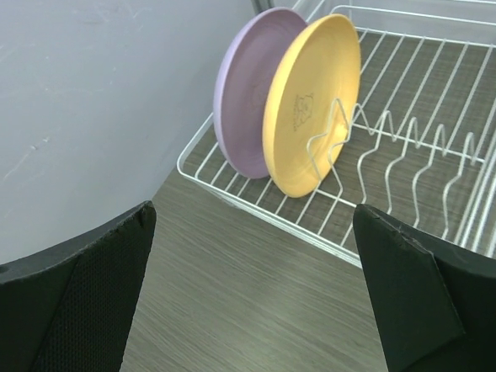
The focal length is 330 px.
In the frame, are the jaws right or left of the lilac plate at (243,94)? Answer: right
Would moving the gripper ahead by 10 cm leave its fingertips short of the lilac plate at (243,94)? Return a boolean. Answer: True
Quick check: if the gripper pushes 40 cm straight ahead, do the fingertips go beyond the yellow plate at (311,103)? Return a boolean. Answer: True
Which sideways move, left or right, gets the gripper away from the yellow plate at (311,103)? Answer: left
